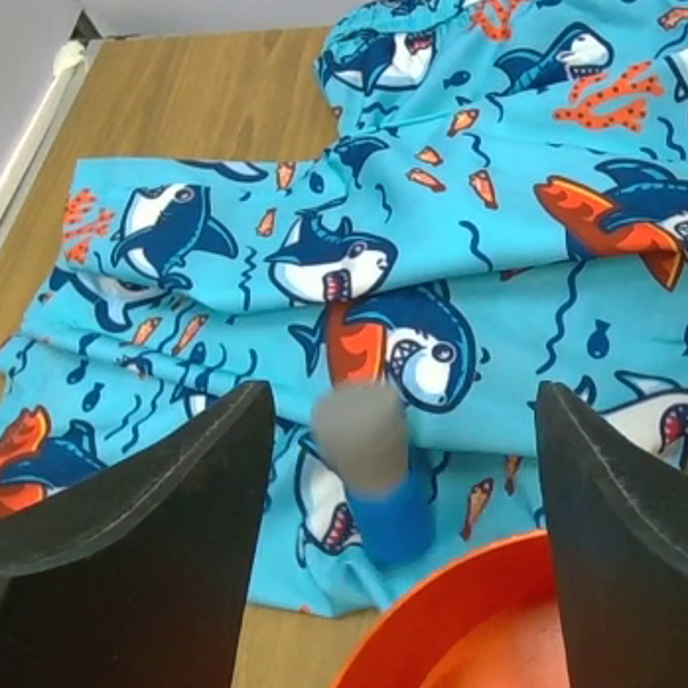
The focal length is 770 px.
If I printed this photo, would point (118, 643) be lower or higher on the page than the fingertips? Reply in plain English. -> Point (118, 643) is lower in the photo.
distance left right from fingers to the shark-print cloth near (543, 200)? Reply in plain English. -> In the left-right direction, the shark-print cloth near (543, 200) is displaced from the claw by 4.9 cm right.
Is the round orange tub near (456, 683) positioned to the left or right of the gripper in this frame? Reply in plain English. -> To center on the round orange tub near (456, 683), the arm must translate right.
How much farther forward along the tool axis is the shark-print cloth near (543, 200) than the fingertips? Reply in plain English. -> Measured along the approach axis, the fingertips are short of the shark-print cloth near (543, 200) by 14.7 cm.
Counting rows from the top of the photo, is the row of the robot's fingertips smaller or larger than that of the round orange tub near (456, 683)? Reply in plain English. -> The row number is smaller for the robot's fingertips.
